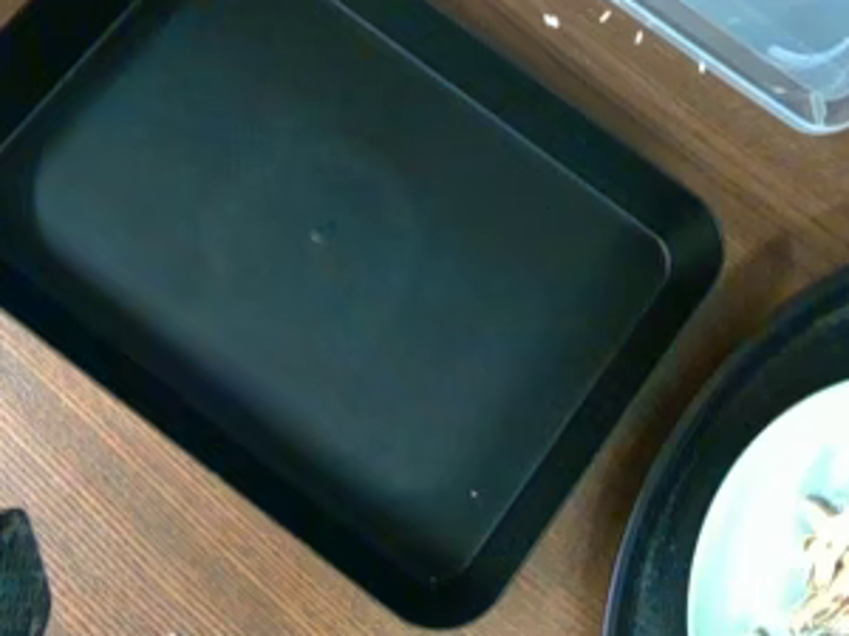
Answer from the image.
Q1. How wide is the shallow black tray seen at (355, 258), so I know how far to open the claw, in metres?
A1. 0.198 m

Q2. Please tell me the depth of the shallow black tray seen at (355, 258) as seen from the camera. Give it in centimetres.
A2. 37.4 cm

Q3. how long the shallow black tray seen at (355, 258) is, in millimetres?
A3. 278 mm

